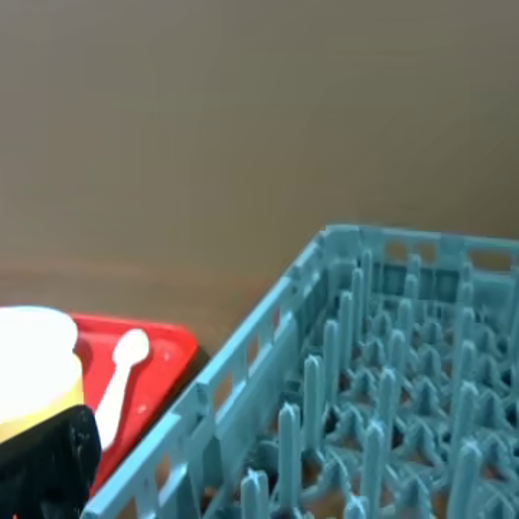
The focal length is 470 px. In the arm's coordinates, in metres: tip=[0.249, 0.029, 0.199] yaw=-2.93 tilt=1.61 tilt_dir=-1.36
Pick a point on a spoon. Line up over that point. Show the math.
Spoon: at (131, 351)
Spot straight below the gripper: below the picture
Error right in the picture: about -0.189 m
Error up in the picture: about 0.328 m
Picture right, in the arm's axes = (cos(yaw), sin(yaw)) = (cos(-2.93), sin(-2.93)) = (-0.978, -0.210)
Picture up, in the arm's axes = (-sin(yaw), cos(yaw)) = (0.210, -0.978)
Move = error right * picture right + error up * picture up = -0.189 * (-0.978, -0.210) + 0.328 * (0.210, -0.978) = (0.254, -0.281) m
Goal = tip + move = (0.249, 0.029) + (0.254, -0.281) = (0.503, -0.252) m
Length of the move = sqrt(0.254^2 + (-0.281)^2) = 0.379 m
Lined up already (within 0.02 m)? 0.379 >= 0.02, so no
